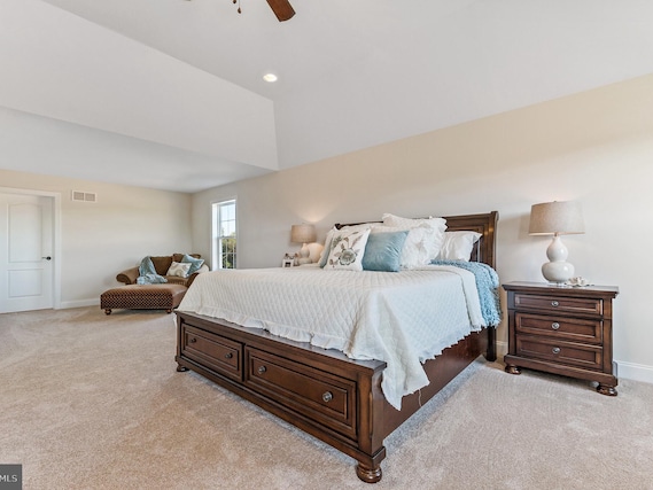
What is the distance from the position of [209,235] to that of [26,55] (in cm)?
434

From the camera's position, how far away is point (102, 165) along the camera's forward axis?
15.2 feet

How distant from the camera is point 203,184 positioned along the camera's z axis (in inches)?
239

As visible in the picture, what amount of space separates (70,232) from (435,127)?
20.2 ft

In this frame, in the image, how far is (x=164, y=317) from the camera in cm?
461

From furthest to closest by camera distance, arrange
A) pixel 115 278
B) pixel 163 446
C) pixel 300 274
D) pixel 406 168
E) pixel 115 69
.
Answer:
pixel 115 278 → pixel 406 168 → pixel 115 69 → pixel 300 274 → pixel 163 446

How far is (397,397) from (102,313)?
17.0 ft

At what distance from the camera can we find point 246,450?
5.20ft

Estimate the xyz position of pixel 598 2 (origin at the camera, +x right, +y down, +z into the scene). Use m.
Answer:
(1.89, -1.69, 2.28)

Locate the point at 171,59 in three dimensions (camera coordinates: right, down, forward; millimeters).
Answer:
(-1510, -1805, 2941)

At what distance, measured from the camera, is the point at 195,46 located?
2.77 meters

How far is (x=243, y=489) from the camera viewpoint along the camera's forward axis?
132 cm

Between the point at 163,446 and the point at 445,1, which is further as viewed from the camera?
the point at 445,1

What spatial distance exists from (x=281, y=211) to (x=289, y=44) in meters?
2.71

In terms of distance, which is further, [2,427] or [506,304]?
[506,304]

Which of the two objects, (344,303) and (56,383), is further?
(56,383)

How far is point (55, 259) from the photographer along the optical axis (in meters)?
5.18

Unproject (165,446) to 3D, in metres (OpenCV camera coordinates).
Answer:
(-0.84, 1.06, 1.59)

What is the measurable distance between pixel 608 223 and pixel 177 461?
3475 millimetres

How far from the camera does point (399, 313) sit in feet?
5.26

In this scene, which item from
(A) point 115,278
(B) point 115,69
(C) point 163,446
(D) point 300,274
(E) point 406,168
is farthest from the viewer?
(A) point 115,278

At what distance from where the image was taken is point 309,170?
15.6 feet

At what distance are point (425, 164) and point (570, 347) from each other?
7.09ft
